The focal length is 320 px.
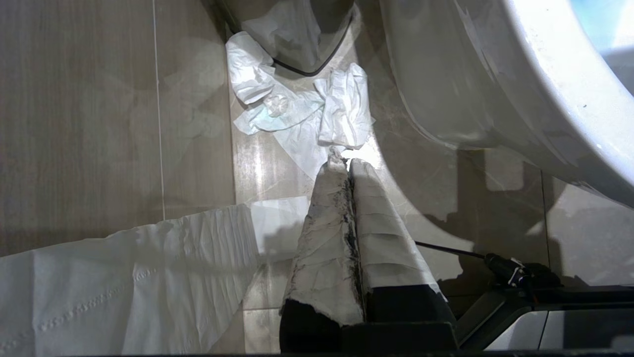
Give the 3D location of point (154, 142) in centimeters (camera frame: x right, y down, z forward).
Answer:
(-18.5, -4.7, 36.0)

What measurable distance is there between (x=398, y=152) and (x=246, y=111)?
1.015 ft

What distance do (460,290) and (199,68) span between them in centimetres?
60.9

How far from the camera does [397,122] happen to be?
2.099 ft

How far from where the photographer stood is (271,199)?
629 mm

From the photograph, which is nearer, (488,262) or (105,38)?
(105,38)

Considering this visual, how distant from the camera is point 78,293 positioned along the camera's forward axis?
4.31 inches

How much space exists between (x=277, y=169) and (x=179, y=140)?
0.773 feet

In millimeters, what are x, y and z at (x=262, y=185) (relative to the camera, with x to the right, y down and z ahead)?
(-108, 3, 629)

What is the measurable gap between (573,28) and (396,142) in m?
0.42

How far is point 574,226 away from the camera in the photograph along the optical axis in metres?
0.62

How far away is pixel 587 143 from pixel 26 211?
37.4 cm

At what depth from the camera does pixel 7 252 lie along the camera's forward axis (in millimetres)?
190

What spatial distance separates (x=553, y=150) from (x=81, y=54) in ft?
1.28

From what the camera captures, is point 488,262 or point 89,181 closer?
point 89,181

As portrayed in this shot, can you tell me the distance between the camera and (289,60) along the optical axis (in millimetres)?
614

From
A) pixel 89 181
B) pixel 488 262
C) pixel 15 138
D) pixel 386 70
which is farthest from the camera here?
pixel 386 70

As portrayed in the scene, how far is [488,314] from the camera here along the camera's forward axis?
16.14 inches

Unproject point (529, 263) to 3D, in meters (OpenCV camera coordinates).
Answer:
(0.406, 0.152, 0.615)

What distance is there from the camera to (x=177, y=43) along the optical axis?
1.406 feet

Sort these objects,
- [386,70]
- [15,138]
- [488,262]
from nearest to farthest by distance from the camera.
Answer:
[15,138], [488,262], [386,70]

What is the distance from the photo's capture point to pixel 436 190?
0.63m

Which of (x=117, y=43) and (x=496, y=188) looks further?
(x=496, y=188)
